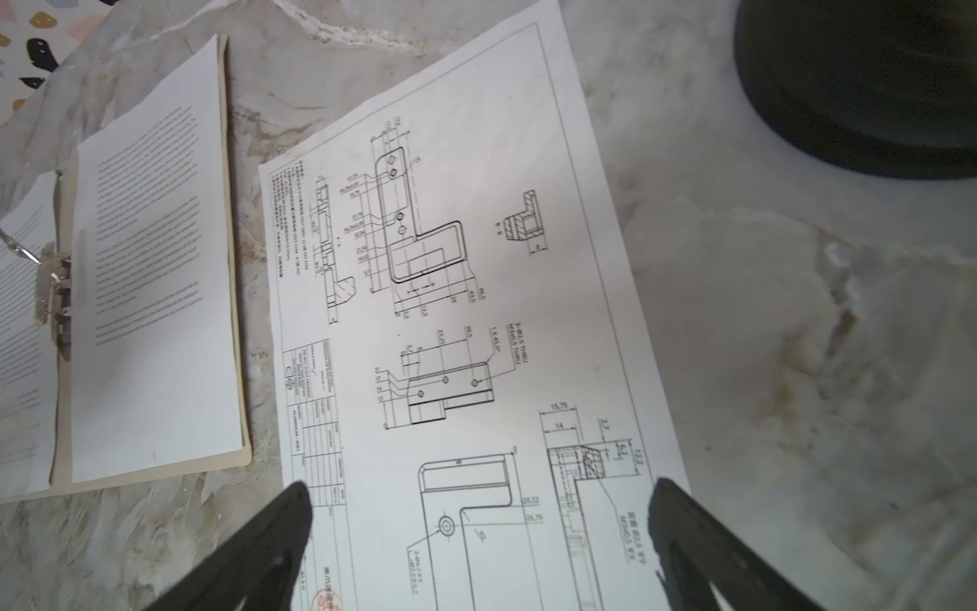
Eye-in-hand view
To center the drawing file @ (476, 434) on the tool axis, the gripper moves 0.1 centimetres to the left and 3.4 centimetres down.
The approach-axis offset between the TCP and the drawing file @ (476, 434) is 5.3 centimetres.
